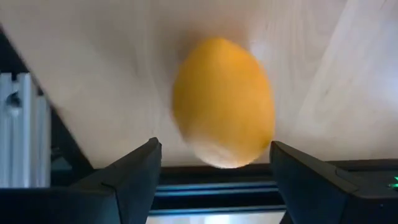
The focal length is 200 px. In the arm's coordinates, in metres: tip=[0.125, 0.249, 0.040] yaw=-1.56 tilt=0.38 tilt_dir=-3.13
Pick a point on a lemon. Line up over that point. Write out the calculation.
Lemon: pixel (224, 102)
Going straight down, the gripper lands at: (220, 147)
Offset right in the image ≈ 0.000 m
Offset up in the image ≈ 0.028 m
Image right, in the arm's axes = (cos(yaw), sin(yaw)) = (cos(-1.56), sin(-1.56)) = (0.011, -1.000)
Image up, in the arm's axes = (-sin(yaw), cos(yaw)) = (1.000, 0.011)
Move = offset right × image right + offset up × image up = 0.000 × (0.011, -1.000) + 0.028 × (1.000, 0.011) = (0.028, 0.000) m
Target = tip + move = (0.125, 0.249) + (0.028, 0.000) = (0.153, 0.249) m
Length of the move = √(0.028² + 0.000²) = 0.028 m
Lined up already (within 0.02 m)? 0.028 ≥ 0.02, so no
